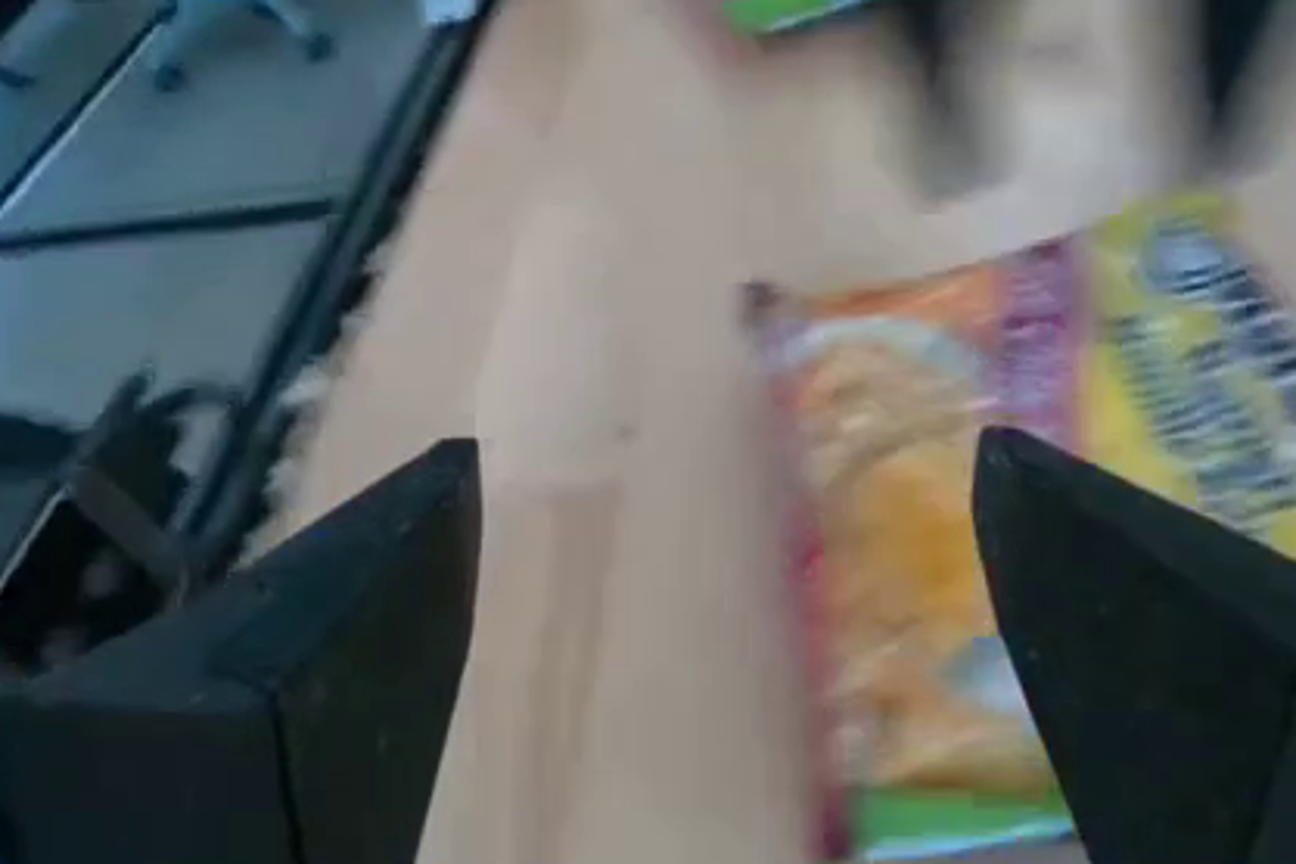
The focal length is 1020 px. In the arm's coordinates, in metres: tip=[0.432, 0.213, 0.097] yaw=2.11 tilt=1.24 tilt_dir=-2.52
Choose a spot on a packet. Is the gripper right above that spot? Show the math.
Packet: pixel (930, 759)
Going straight down, the gripper lands at: (810, 797)
Error right in the image: about 0.019 m
Error up in the image: about 0.004 m
Image right, in the arm's axes = (cos(yaw), sin(yaw)) = (cos(2.11), sin(2.11)) = (-0.513, 0.858)
Image up, in the arm's axes = (-sin(yaw), cos(yaw)) = (-0.858, -0.513)
Move = error right * image right + error up * image up = 0.019 * (-0.513, 0.858) + 0.004 * (-0.858, -0.513) = (-0.013, 0.014) m
Goal = tip + move = (0.432, 0.213) + (-0.013, 0.014) = (0.419, 0.227) m
Distance to move = sqrt((-0.013)^2 + 0.014^2) = 0.019 m
Lined up (within 0.02 m)? 0.019 < 0.02, so yes
